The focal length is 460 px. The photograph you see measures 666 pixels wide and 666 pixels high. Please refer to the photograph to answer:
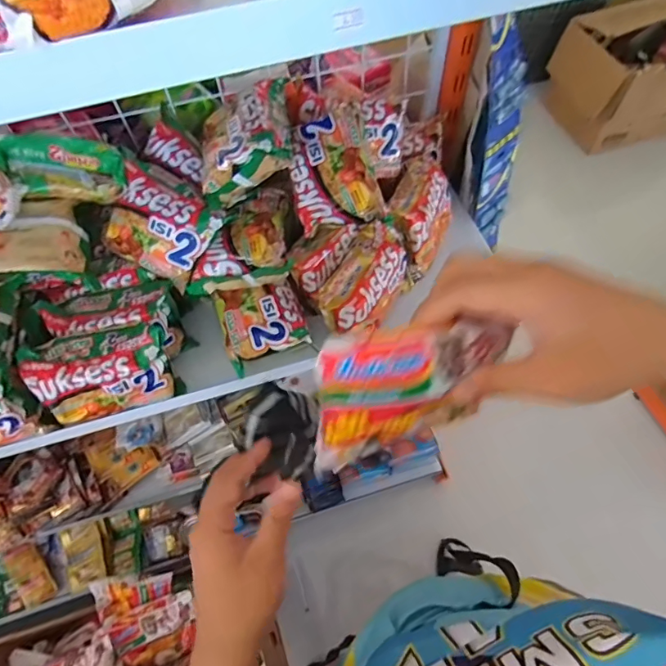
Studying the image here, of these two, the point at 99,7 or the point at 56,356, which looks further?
the point at 56,356

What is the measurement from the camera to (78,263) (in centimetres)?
52.5

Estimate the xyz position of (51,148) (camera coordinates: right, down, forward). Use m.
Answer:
(-0.309, -0.202, 0.506)

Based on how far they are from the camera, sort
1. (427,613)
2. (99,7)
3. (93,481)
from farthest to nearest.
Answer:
(93,481), (427,613), (99,7)

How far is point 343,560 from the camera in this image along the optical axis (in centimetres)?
241.5

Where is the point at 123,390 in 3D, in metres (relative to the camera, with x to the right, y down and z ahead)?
(-0.234, 0.064, 0.514)

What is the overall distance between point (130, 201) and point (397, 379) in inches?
16.44

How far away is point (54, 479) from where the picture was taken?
85.3cm

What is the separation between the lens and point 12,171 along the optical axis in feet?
1.623

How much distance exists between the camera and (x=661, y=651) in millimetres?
219

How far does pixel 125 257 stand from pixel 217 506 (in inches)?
13.76

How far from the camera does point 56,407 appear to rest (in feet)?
1.688

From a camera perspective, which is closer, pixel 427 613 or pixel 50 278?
pixel 427 613

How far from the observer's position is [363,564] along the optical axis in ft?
7.799

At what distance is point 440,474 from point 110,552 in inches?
34.48

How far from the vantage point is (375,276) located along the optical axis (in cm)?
53.7

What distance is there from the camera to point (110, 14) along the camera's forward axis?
0.743 ft

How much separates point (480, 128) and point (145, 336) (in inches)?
19.41

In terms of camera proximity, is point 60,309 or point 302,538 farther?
point 302,538

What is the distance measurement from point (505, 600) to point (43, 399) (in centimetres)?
50.7

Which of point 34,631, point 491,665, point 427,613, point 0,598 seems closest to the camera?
point 491,665

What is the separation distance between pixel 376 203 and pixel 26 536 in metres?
0.849

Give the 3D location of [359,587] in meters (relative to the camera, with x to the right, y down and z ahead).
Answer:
(0.137, 1.313, 2.379)
